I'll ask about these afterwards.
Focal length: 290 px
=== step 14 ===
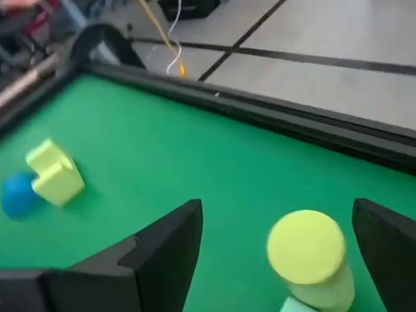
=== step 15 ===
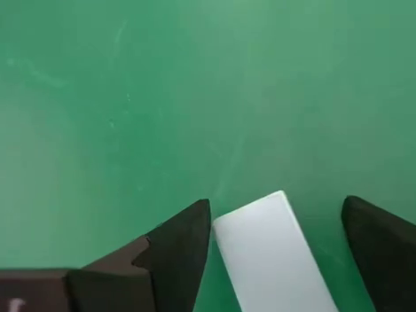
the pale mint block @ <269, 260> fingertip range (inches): 0.8
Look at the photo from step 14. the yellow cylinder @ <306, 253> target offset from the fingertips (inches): 0.4 to the right, 0.6 down and 0.2 back
